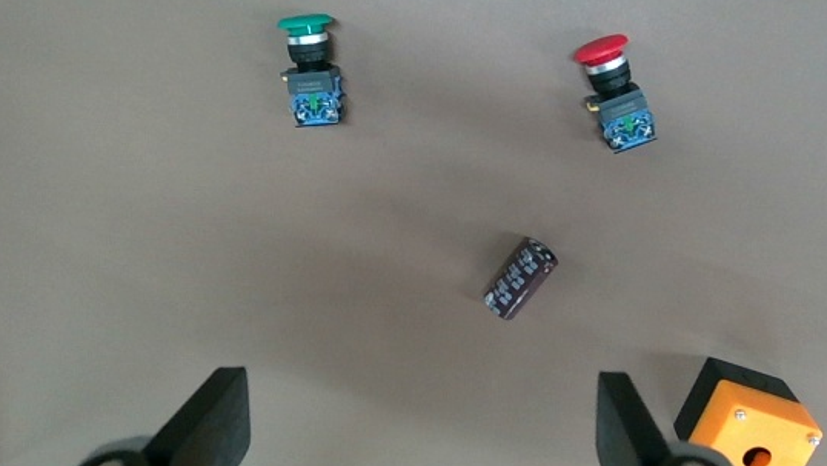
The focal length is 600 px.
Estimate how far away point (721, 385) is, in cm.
46.6
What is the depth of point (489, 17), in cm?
43.4
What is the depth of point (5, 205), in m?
0.503
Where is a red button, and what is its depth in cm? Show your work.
Position in the image: (603, 51)
Edges: (576, 61), (627, 40)
Apparent size = sqrt((627 - 576)^2 + (61 - 40)^2) = 55 px
True size: about 3.7 cm
Distance from the camera = focal length * true size / apparent size = 600 * 3.7 / 55 = 40.4 cm
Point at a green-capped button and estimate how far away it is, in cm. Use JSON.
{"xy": [302, 25], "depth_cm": 41.4}
